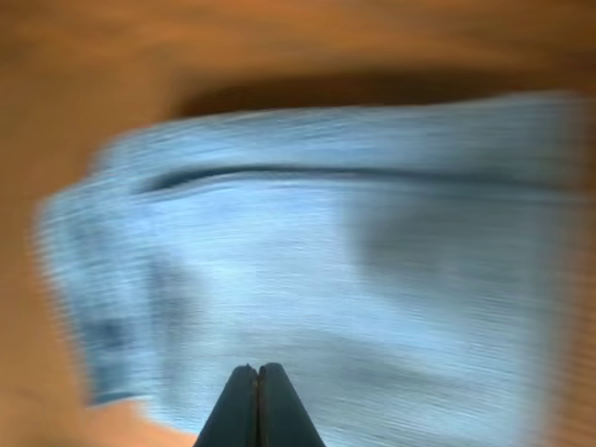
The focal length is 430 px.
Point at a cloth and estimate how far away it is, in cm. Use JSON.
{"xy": [334, 242], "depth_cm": 15.1}
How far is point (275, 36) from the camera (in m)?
0.142
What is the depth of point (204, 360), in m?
0.187
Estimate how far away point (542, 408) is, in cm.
14.3
